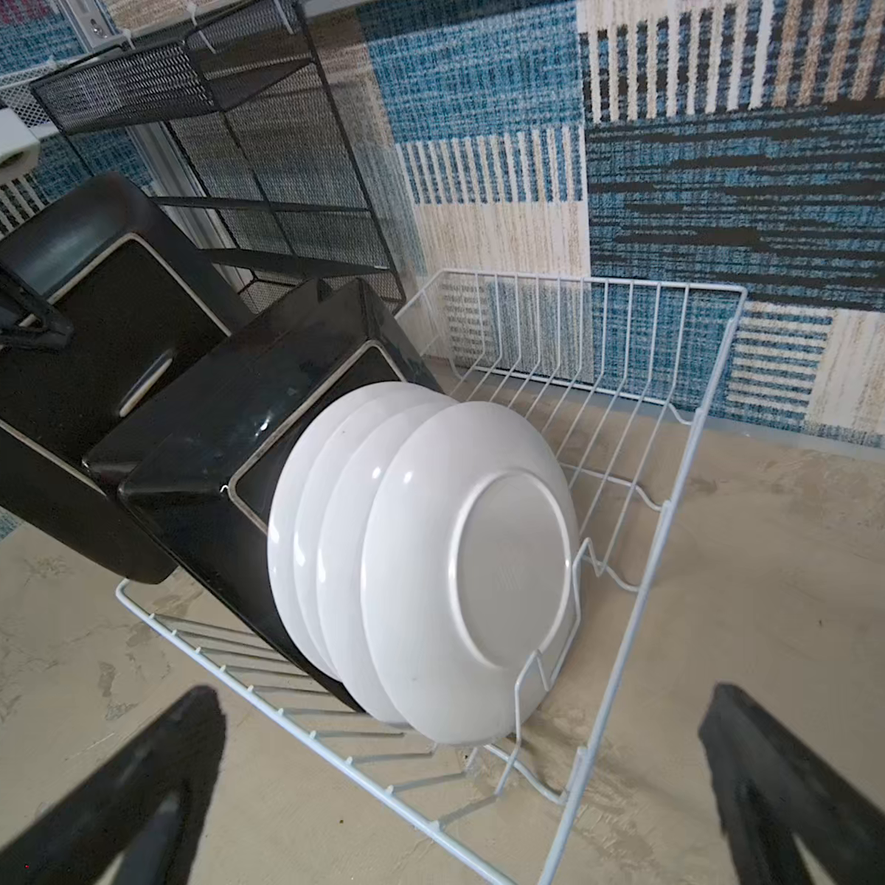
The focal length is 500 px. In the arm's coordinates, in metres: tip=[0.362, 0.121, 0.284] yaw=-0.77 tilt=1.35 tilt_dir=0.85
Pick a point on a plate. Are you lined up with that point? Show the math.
Plate: pixel (470, 536)
Spot straight below the gripper: below the picture
Error right in the picture: about -0.020 m
Error up in the picture: about 0.145 m
Picture right, in the arm's axes = (cos(yaw), sin(yaw)) = (cos(-0.77), sin(-0.77)) = (0.718, -0.696)
Picture up, in the arm's axes = (-sin(yaw), cos(yaw)) = (0.696, 0.718)
Move = error right * picture right + error up * picture up = -0.020 * (0.718, -0.696) + 0.145 * (0.696, 0.718) = (0.087, 0.118) m
Goal = tip + move = (0.362, 0.121) + (0.087, 0.118) = (0.449, 0.239) m
Length of the move = sqrt(0.087^2 + 0.118^2) = 0.147 m
Lined up (within 0.02 m)? 0.147 >= 0.02, so no
